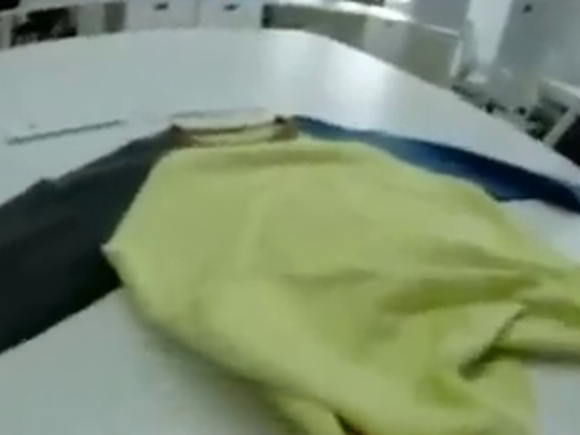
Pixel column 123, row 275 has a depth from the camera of 0.214m.
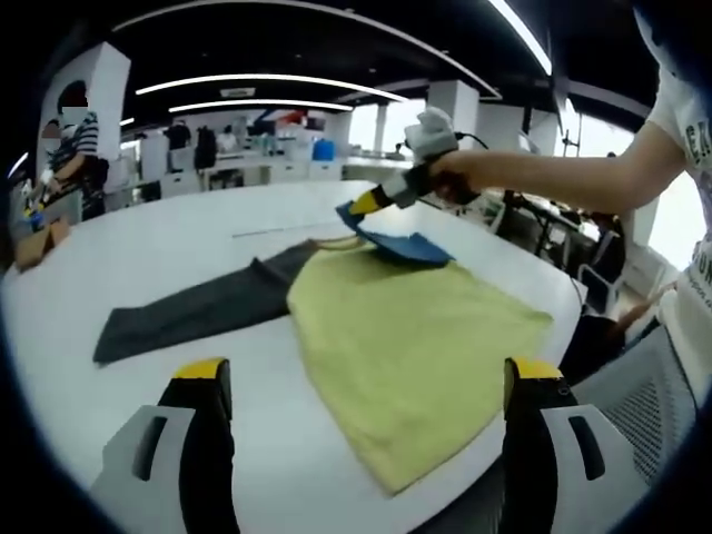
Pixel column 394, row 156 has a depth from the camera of 4.572m.
